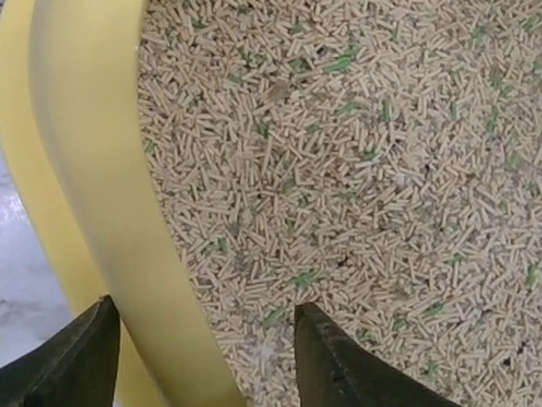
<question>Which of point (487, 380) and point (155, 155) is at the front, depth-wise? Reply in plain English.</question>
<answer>Point (155, 155), by the look of it.</answer>
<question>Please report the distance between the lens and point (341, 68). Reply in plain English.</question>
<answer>Somewhere near 9.3 in.</answer>
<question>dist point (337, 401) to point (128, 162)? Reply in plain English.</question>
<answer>I'd say 2.4 in.</answer>
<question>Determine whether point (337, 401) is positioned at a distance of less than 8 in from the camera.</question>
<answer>Yes.</answer>
